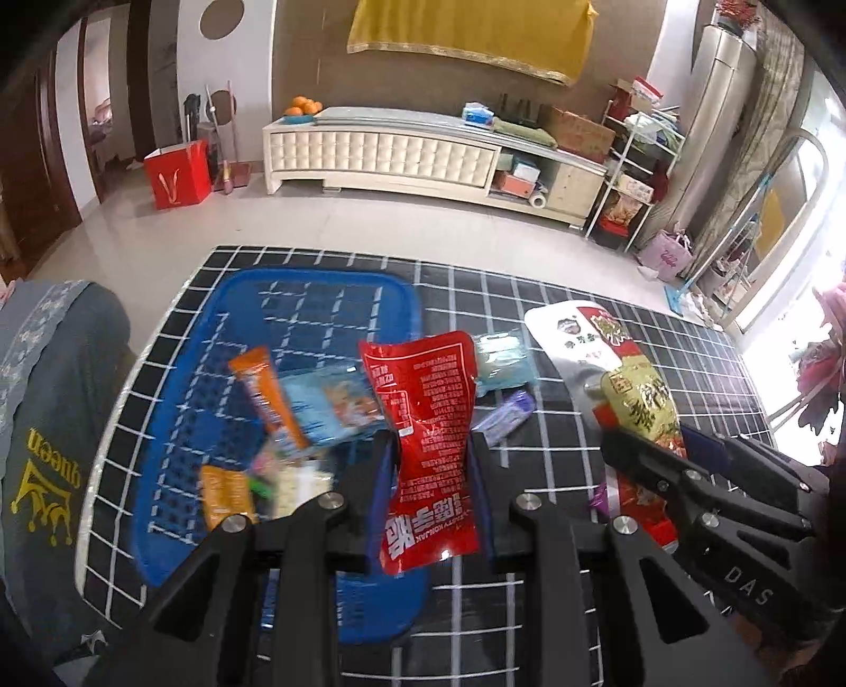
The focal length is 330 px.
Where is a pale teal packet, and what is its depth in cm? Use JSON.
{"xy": [500, 362], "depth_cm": 34.9}
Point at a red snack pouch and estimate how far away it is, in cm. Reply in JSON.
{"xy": [423, 434], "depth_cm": 11.5}
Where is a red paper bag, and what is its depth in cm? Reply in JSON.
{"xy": [176, 174], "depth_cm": 113.7}
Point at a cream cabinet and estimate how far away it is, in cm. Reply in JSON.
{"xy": [401, 154], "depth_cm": 130.7}
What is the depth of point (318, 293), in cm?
26.8
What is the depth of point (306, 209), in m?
1.350
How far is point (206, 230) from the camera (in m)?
1.189
